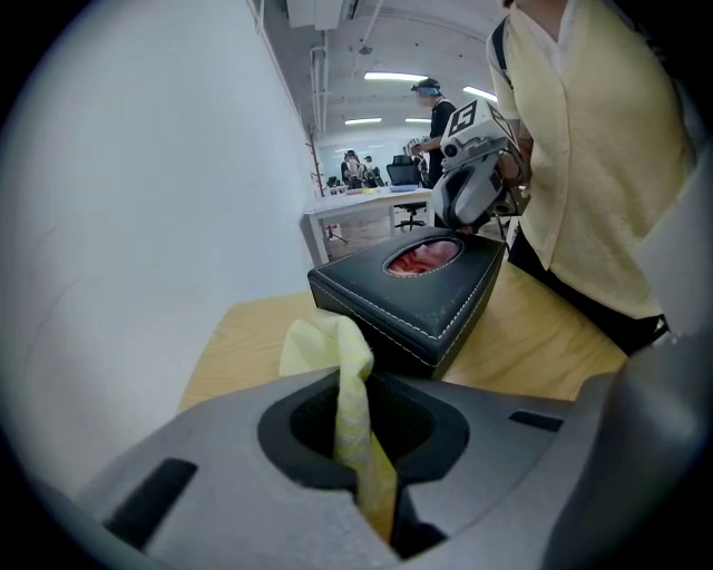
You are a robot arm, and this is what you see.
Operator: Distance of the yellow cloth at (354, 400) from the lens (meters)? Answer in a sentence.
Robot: From the viewpoint of this photo, the yellow cloth at (354, 400) is 0.077 metres away.
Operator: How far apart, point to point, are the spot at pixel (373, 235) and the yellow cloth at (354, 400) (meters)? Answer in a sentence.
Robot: The straight-line distance between the spot at pixel (373, 235) and the yellow cloth at (354, 400) is 2.727 metres.
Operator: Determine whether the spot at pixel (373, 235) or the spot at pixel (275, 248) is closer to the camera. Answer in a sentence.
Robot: The nearer to the camera, of the spot at pixel (373, 235) and the spot at pixel (275, 248), is the spot at pixel (275, 248).
